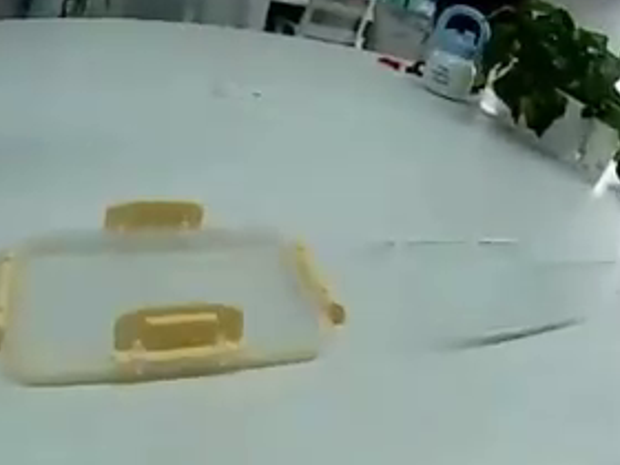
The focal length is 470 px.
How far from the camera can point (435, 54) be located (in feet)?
3.21

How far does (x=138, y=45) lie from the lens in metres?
0.79

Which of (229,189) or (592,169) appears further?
(592,169)

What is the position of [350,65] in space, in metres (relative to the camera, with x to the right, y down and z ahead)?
(0.091, -0.376, 1.005)

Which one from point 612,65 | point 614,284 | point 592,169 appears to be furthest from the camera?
point 592,169

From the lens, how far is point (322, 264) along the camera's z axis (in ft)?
1.08

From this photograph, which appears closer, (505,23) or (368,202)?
(368,202)

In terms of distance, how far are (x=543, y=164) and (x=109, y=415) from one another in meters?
0.79

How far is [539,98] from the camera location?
0.79m

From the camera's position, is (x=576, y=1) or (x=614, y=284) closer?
(x=614, y=284)

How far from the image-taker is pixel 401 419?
228 mm

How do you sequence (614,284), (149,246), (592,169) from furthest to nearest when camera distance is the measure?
(592,169), (614,284), (149,246)

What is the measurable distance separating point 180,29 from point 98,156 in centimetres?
73.8

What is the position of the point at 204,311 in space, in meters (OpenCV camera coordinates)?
(-0.049, 0.036, 0.212)

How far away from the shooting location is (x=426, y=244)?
0.39 m

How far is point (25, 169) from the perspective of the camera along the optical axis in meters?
0.34

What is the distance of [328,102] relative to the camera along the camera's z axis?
683 millimetres

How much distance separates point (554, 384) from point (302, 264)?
0.20 meters

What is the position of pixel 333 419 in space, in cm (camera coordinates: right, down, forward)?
(1.2, 9.2, 21.8)

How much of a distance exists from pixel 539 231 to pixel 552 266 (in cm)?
7.5

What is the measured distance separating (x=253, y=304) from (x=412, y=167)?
32.8 cm

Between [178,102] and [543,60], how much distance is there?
64.8 cm

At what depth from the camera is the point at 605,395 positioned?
0.28 meters
